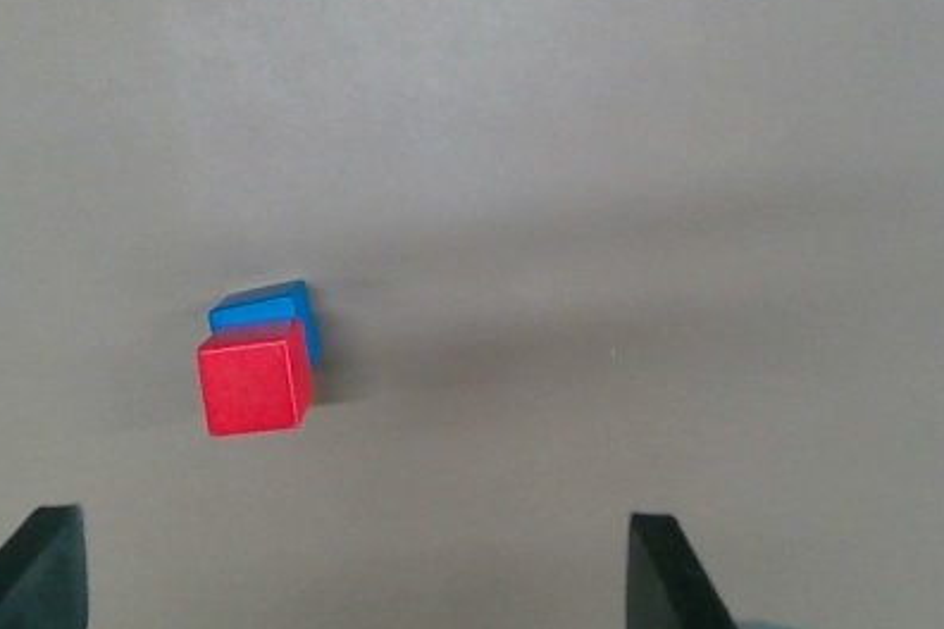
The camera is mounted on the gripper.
The blue block seen at (280, 301) lies at roughly 52.9 cm from the camera.
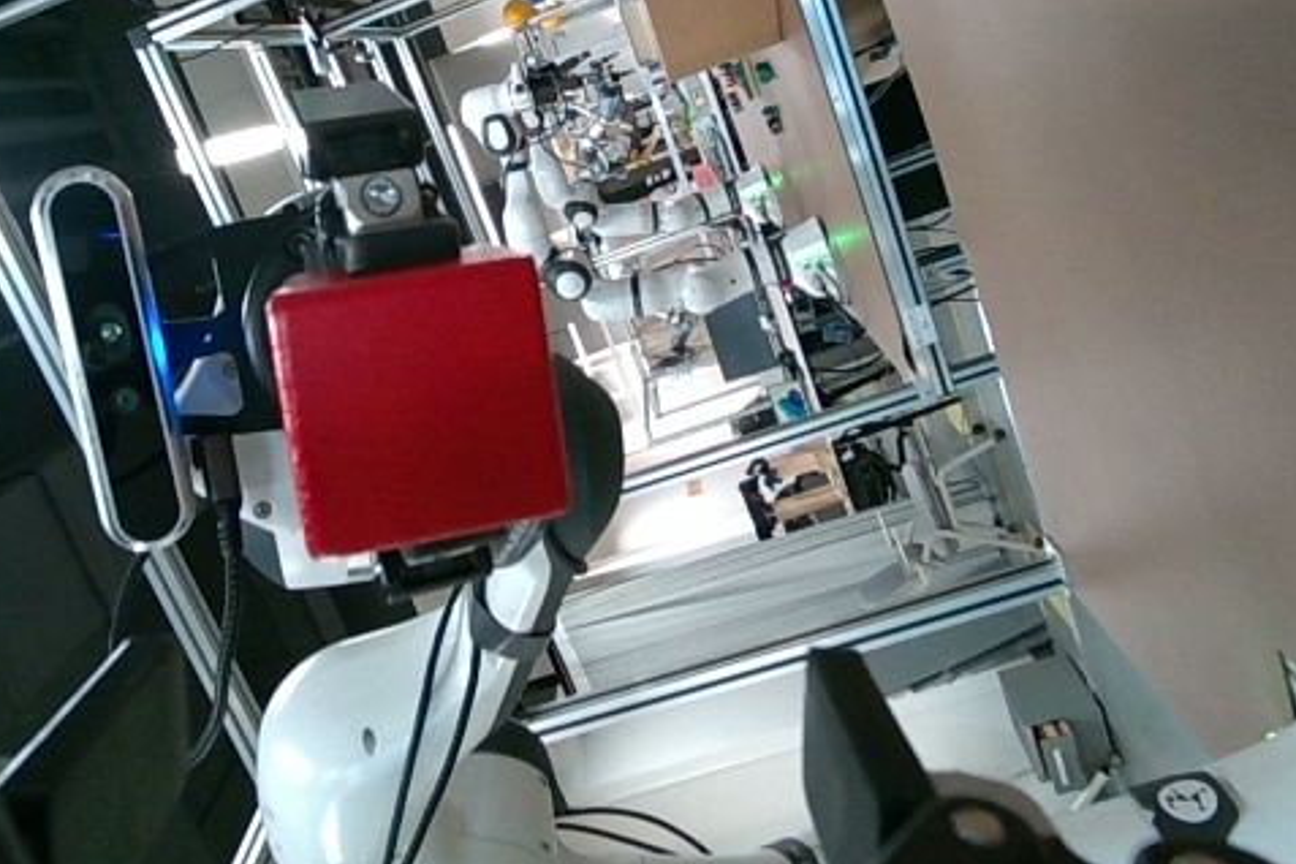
The red block seen at (411, 373) lies at roughly 21.6 cm from the camera.
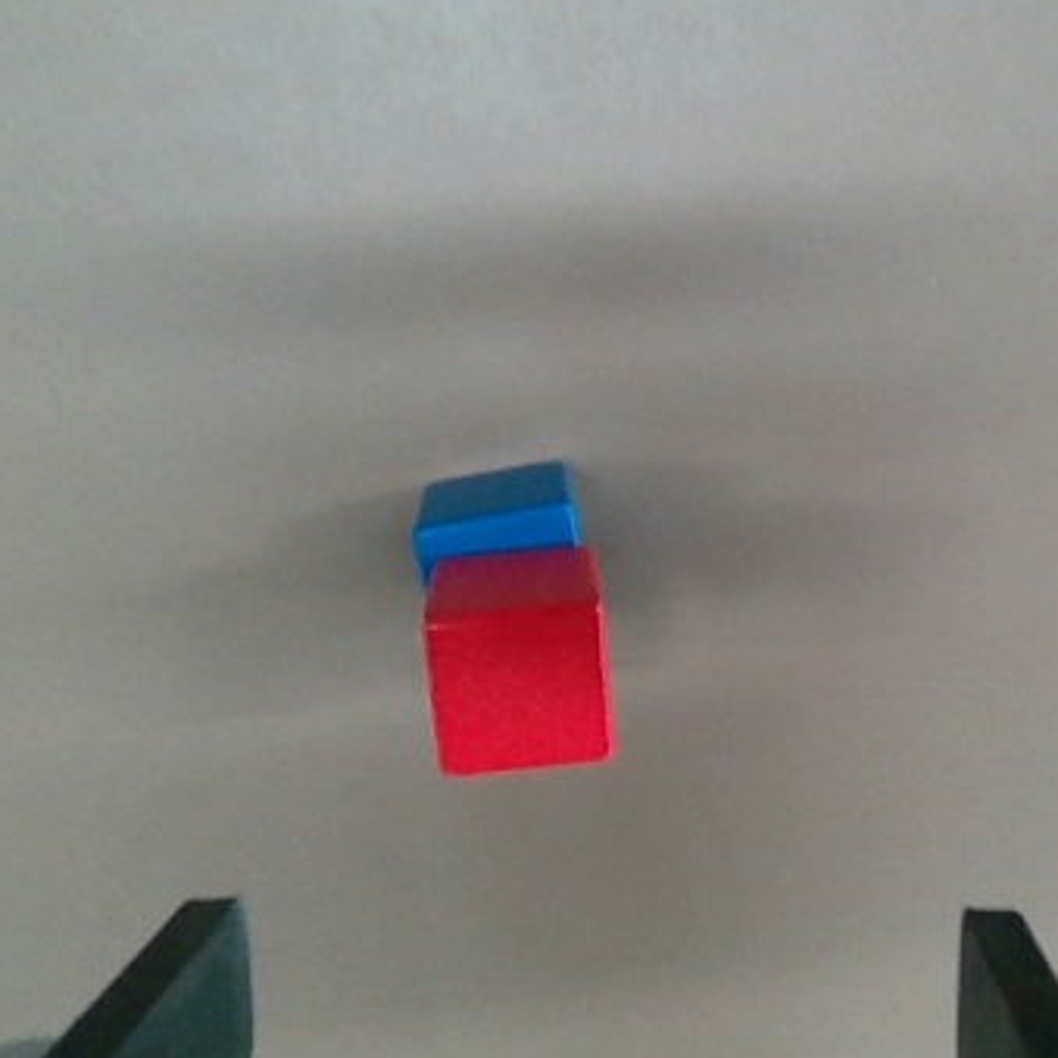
The red block seen at (516, 644) lies at roughly 32.7 cm from the camera.
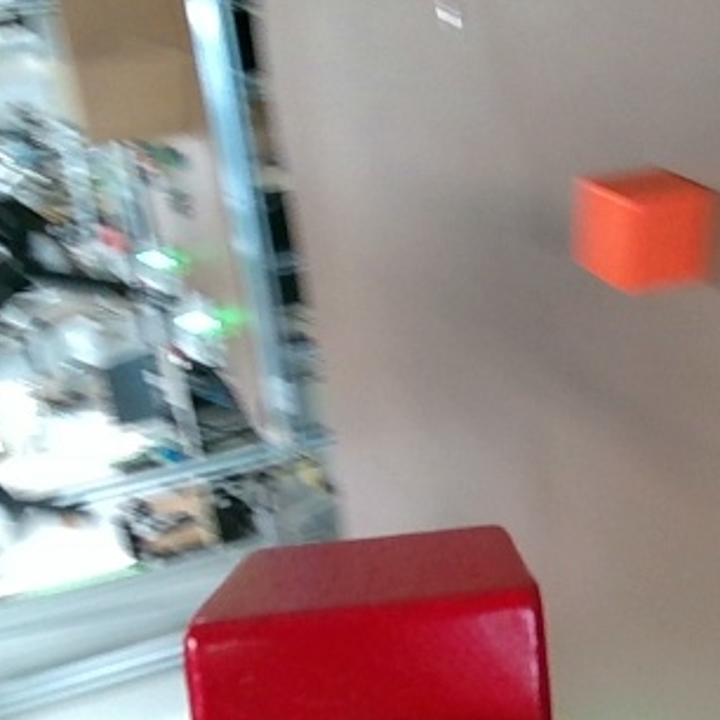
The red block seen at (370, 688) lies at roughly 13.1 cm from the camera.
